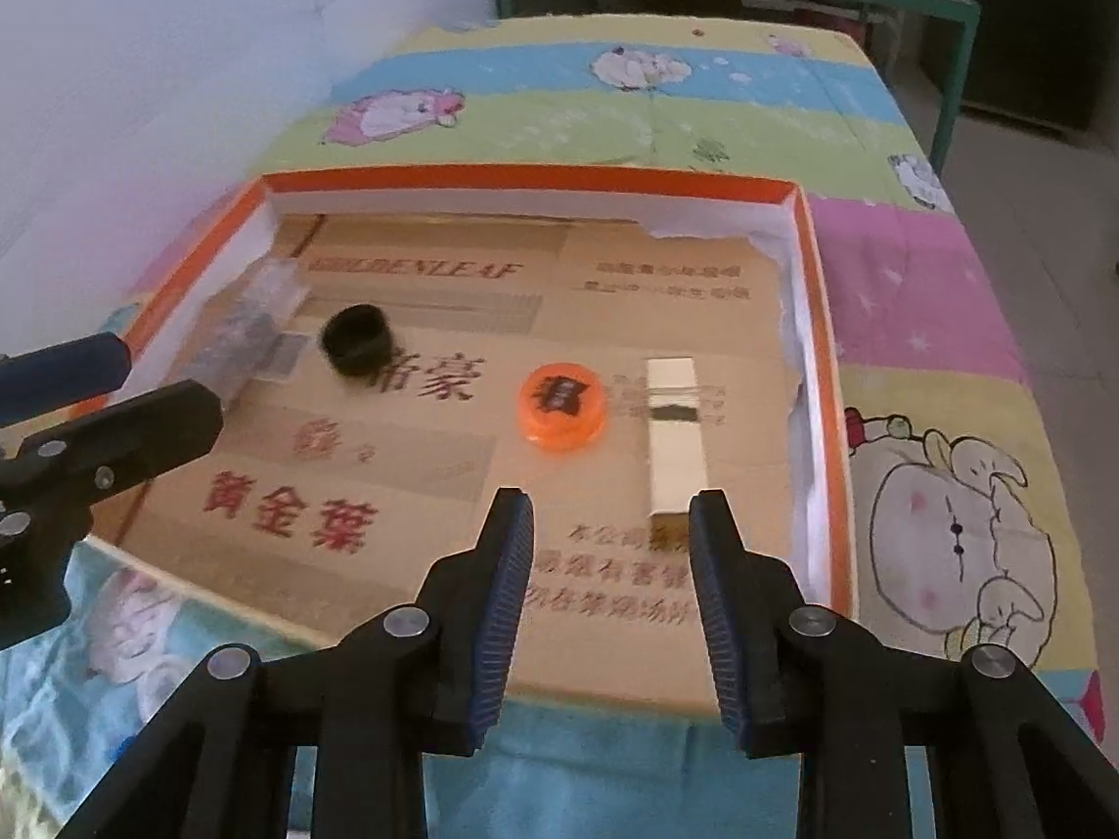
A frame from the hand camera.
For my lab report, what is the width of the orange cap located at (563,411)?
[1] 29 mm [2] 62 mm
[1] 29 mm
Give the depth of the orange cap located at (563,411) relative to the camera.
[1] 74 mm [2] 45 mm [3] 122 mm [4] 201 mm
[4] 201 mm
